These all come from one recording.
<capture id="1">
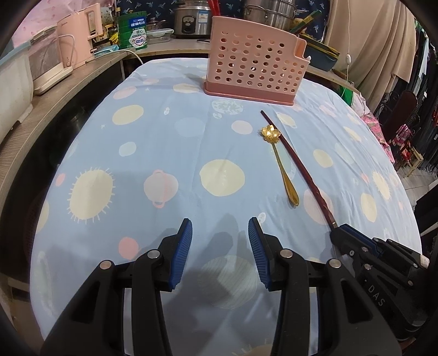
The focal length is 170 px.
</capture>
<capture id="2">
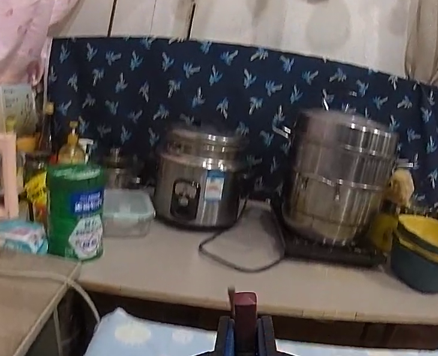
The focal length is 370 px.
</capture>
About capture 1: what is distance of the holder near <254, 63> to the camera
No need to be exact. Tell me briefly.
23 centimetres, roughly.
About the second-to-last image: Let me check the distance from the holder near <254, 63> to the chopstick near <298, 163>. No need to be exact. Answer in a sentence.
It comes to 18 centimetres.
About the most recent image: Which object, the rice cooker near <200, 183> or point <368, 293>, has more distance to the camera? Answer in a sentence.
The rice cooker near <200, 183> sits farther back.
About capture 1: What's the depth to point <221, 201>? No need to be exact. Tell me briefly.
Looks like 16 centimetres.
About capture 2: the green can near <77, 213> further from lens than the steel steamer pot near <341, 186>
No
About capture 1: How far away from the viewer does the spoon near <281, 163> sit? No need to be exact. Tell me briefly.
Depth: 19 centimetres.
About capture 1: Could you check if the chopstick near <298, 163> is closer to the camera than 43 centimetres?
Yes
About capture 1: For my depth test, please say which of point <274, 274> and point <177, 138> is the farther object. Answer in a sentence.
Point <177, 138> is farther.
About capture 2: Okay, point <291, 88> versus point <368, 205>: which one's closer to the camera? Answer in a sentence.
Point <368, 205> is in front.
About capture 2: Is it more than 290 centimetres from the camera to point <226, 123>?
No
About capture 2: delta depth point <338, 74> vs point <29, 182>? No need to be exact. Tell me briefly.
20 centimetres.
